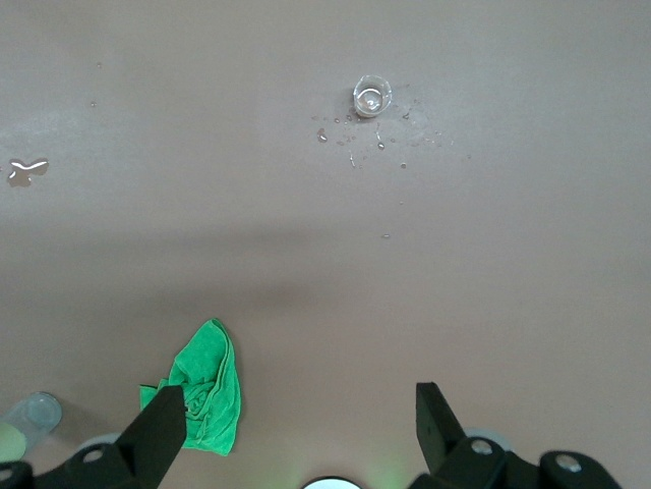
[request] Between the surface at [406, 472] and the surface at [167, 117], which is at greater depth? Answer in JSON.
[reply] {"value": "surface at [406, 472]"}
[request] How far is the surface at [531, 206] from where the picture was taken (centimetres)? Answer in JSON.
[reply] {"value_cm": 60.7}
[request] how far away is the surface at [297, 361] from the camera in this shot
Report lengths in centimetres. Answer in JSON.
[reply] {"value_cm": 66.9}
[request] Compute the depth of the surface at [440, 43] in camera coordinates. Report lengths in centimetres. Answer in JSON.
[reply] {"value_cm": 56.3}
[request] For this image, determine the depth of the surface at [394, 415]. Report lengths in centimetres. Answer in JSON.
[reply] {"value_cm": 68.7}
